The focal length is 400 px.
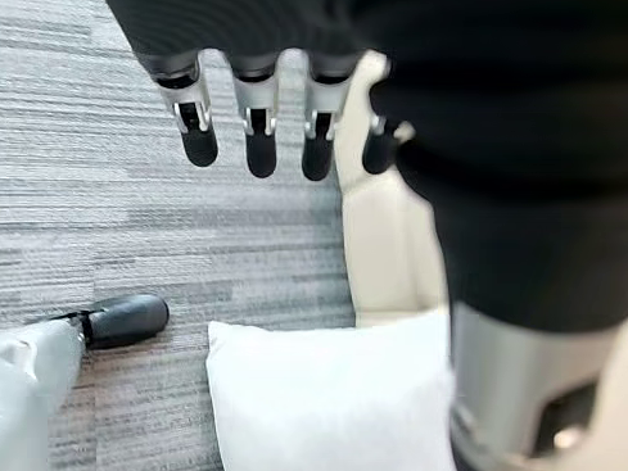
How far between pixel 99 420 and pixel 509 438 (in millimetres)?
615

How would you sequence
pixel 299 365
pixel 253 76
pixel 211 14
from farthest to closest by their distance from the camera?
pixel 299 365 > pixel 253 76 > pixel 211 14

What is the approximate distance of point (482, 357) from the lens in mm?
63

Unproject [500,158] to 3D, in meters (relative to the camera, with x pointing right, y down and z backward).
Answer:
(0.024, -0.010, -0.050)

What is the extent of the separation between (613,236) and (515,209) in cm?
1.2

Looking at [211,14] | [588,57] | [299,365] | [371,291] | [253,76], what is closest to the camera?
[588,57]

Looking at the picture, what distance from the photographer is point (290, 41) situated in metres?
0.085

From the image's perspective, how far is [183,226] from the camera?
2.066 ft

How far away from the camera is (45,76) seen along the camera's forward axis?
0.620 meters

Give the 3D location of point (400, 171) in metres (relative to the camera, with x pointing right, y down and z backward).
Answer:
(0.014, -0.011, -0.065)

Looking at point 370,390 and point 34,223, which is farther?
point 34,223

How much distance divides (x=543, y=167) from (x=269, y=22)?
57 millimetres

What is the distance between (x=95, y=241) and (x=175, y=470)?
340 millimetres

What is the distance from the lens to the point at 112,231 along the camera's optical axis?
0.602 metres

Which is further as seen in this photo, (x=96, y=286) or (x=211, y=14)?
(x=96, y=286)

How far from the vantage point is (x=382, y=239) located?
61.4 cm

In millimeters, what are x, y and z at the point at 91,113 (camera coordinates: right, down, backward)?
(-340, -187, -627)

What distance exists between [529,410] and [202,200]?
62.6 cm

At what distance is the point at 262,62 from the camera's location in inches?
4.51

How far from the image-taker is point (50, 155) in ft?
1.971

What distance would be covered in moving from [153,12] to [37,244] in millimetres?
612

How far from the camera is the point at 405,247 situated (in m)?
0.555

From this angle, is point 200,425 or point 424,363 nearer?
point 424,363
